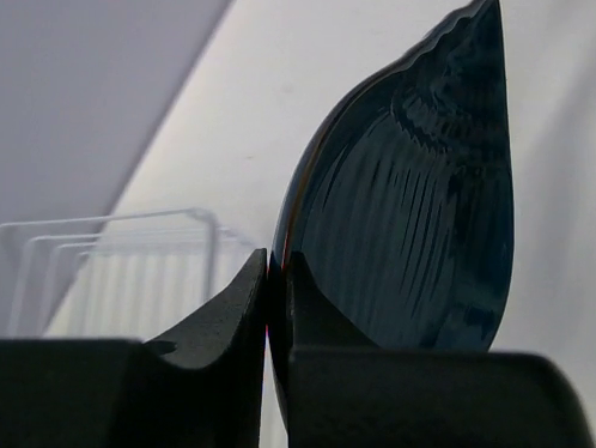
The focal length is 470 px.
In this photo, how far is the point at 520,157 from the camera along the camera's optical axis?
36.7 centimetres

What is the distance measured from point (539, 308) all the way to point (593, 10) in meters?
0.241

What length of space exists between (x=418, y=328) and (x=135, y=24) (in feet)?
1.487

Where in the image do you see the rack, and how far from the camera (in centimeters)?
(108,267), 55.4 centimeters

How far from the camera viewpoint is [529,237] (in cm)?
35.2

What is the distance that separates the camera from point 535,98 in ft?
1.217

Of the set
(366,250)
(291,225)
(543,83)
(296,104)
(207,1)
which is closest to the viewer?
(291,225)

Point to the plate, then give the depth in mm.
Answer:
(413,213), 181 mm

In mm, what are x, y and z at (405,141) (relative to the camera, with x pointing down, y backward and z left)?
(-31, -175, -40)

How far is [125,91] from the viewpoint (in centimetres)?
51.8

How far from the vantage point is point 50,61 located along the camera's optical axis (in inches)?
17.47

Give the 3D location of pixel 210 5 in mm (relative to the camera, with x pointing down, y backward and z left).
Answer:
(-261, -547, 105)

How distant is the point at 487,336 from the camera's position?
21.4 centimetres

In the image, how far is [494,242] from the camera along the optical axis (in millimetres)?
211

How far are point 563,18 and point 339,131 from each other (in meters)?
0.331

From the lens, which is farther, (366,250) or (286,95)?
(286,95)

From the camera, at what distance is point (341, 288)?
0.162m

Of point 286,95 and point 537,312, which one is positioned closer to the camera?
point 537,312

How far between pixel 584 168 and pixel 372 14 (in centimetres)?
24.7
